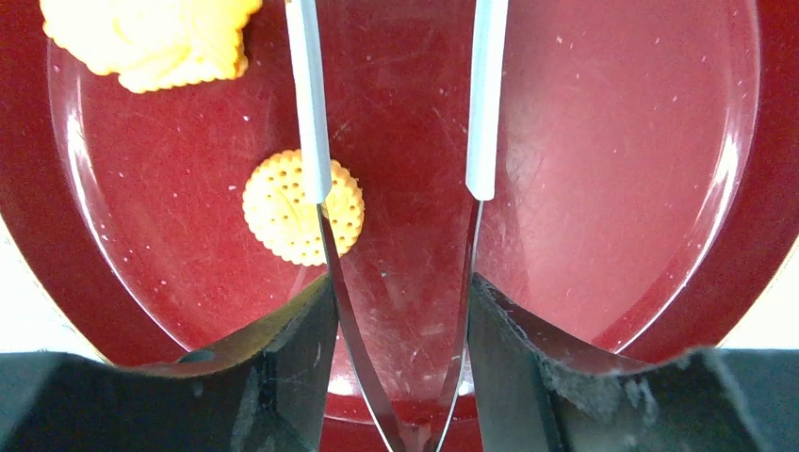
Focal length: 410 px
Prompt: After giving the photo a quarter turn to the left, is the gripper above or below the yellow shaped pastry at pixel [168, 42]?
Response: above

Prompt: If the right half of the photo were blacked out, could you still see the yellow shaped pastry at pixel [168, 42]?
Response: yes

